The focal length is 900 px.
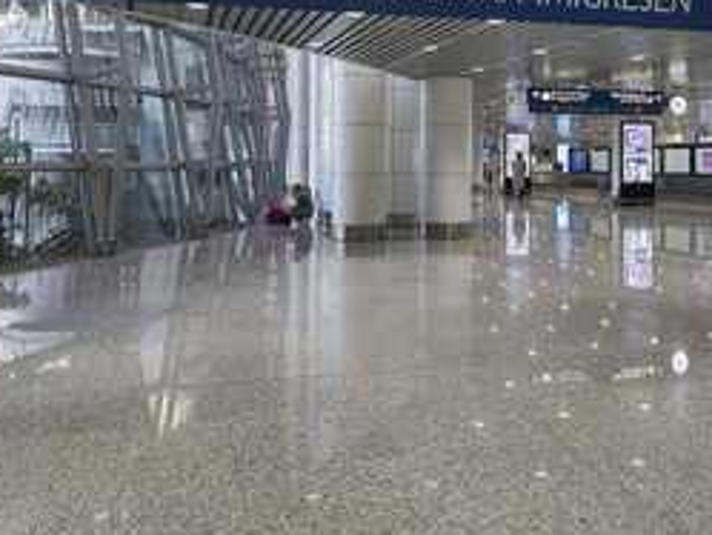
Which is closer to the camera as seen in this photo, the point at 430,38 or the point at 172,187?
the point at 430,38

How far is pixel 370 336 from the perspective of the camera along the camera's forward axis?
851 cm

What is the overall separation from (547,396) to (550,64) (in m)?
12.3

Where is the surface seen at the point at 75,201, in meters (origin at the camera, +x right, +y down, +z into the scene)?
(-4.75, -1.19, 15.72)

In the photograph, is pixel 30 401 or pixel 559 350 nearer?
pixel 30 401

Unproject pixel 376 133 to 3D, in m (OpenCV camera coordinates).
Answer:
(0.46, -2.93, 19.16)

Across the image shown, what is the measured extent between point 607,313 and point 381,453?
5158 mm

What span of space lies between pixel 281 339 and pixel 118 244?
883 cm

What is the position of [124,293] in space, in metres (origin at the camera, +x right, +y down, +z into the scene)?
(-2.82, 0.26, 11.47)

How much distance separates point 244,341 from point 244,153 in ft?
59.0

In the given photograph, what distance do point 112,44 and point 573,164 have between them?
3665 centimetres

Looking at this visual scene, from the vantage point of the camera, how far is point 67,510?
4445 millimetres

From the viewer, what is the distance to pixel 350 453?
5171mm

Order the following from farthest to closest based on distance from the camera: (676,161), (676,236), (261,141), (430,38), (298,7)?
(676,161)
(261,141)
(676,236)
(430,38)
(298,7)

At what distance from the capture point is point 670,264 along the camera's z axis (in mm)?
13872

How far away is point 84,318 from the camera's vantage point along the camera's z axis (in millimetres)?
9636

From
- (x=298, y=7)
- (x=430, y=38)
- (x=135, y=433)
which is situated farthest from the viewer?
(x=430, y=38)

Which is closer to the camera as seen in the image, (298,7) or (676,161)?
(298,7)

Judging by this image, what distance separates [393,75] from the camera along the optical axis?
65.0 feet

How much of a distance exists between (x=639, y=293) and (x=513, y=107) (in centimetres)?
1834

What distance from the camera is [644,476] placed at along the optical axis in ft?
15.3

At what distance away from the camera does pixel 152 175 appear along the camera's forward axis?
61.7 feet

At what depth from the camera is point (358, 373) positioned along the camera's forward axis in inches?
278
